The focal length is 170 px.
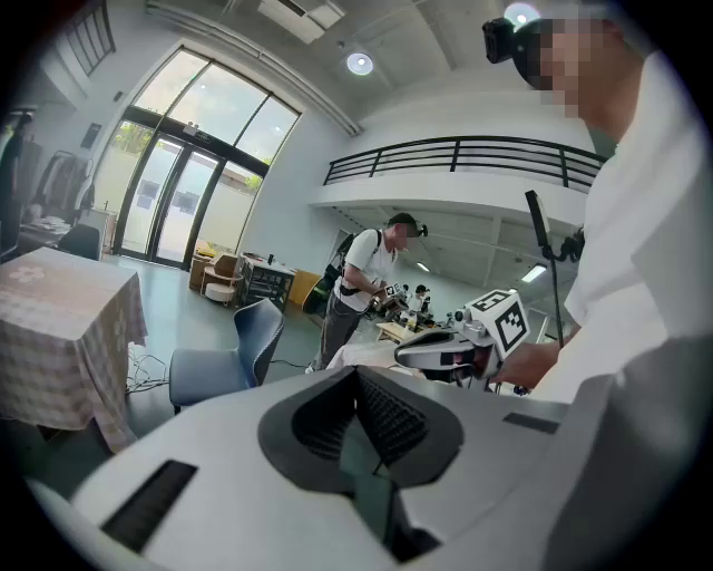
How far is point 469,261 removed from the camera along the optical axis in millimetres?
4047

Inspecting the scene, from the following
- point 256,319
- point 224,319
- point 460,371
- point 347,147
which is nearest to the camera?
point 460,371

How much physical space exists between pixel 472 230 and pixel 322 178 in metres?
3.720

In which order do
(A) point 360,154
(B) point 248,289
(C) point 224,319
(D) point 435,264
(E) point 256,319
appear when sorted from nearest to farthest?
(E) point 256,319 → (C) point 224,319 → (B) point 248,289 → (A) point 360,154 → (D) point 435,264

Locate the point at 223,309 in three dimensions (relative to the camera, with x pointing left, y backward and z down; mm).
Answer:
(1947, -2092, 353)

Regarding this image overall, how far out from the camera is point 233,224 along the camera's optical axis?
10.251 feet

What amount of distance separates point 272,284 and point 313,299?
1.914 meters

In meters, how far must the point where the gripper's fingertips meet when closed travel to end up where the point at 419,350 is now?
0.123

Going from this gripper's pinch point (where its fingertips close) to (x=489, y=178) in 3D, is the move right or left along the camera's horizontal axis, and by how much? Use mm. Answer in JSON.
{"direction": "right", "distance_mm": 1576}

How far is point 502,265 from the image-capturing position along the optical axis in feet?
10.641

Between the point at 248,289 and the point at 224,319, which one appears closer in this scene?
the point at 224,319

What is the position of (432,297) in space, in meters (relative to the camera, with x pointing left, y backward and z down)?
(-2.570, -5.326, 0.391)

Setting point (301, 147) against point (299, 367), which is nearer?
point (299, 367)

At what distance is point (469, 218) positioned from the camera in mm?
2378

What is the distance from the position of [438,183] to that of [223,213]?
4.078 m

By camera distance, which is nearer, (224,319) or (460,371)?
(460,371)

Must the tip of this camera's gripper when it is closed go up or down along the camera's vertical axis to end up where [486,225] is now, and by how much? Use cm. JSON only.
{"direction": "up", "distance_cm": 104.9}

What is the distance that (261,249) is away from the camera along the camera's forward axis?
3.549m

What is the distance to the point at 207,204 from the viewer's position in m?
2.596

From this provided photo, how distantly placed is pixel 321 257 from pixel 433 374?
4.716m

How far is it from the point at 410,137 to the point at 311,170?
2431 mm

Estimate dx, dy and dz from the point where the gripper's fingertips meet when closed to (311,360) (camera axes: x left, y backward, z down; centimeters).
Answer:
(53.2, -174.5, 83.5)

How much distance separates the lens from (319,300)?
1.410 metres

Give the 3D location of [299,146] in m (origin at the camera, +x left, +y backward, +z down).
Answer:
(1.352, -3.234, -3.319)

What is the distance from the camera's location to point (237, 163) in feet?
8.730

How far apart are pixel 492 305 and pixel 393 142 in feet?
12.862

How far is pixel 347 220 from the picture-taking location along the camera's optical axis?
4871 millimetres
